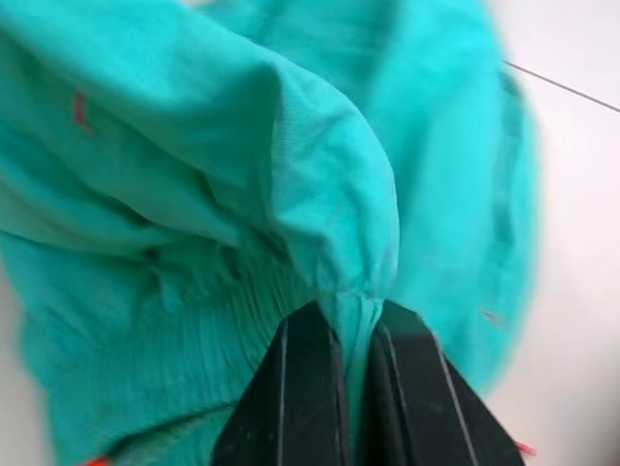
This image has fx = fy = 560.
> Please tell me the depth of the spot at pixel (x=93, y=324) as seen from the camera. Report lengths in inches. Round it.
~7 in
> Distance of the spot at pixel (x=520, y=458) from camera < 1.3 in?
no
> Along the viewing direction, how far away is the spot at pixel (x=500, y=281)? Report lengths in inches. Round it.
~8 in
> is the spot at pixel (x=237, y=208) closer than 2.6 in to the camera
no
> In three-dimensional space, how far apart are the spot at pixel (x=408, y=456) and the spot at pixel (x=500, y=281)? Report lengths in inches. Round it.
~6 in
